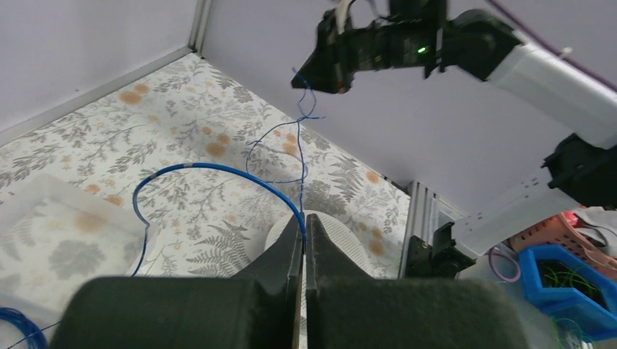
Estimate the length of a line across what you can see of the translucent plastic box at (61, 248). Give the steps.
True size ≈ 18.3 cm
Endpoints: (31, 319), (86, 192)
Size in the image = √((86 − 31)² + (319 − 192)²) = 138 px
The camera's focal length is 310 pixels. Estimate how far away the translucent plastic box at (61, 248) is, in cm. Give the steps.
Depth = focal length × true size ÷ size in the image = 310 × 18.3 ÷ 138 = 41.1 cm
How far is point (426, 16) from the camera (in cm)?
37.3
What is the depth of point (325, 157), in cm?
80.7
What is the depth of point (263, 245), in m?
0.57
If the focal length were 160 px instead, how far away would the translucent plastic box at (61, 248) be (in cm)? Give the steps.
Depth = focal length × true size ÷ size in the image = 160 × 18.3 ÷ 138 = 21.2 cm
